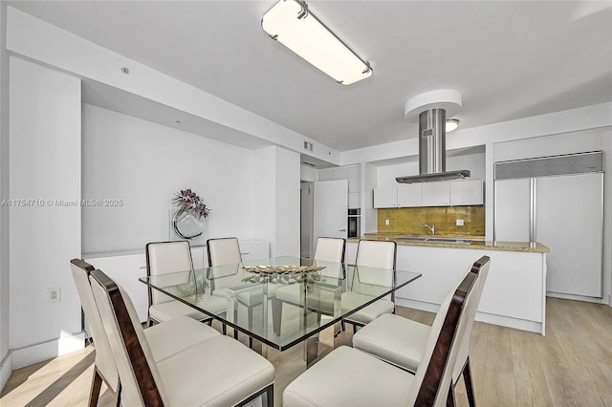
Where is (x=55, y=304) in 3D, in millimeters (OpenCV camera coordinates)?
(-2022, 816, 2148)

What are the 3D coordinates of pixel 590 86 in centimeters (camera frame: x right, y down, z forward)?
(317, -130, 296)

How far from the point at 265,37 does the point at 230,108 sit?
139 centimetres

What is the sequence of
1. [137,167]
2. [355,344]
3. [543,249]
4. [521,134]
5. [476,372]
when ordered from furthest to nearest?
[521,134] → [137,167] → [543,249] → [476,372] → [355,344]

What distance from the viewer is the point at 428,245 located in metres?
3.24

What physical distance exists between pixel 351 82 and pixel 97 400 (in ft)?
9.68

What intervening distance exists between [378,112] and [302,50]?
1838 millimetres

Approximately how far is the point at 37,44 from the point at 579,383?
15.3 ft

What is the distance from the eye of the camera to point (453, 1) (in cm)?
180

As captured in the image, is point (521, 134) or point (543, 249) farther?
point (521, 134)

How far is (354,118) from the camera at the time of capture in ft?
12.8

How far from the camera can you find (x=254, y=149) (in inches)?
176

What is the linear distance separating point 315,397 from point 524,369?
2.00 metres

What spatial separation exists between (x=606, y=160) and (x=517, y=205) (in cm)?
110

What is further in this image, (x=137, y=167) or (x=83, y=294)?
(x=137, y=167)

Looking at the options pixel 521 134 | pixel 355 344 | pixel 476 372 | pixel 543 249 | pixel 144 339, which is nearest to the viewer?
pixel 144 339

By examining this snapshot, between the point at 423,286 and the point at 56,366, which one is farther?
the point at 423,286

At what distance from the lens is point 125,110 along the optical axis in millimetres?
2928

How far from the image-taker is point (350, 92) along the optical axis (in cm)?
308

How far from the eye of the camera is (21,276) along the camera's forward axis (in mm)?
2004

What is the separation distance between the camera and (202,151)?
385cm

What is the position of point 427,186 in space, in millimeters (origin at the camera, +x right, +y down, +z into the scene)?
(2271, -312, 4949)

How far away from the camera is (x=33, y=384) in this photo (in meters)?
1.80
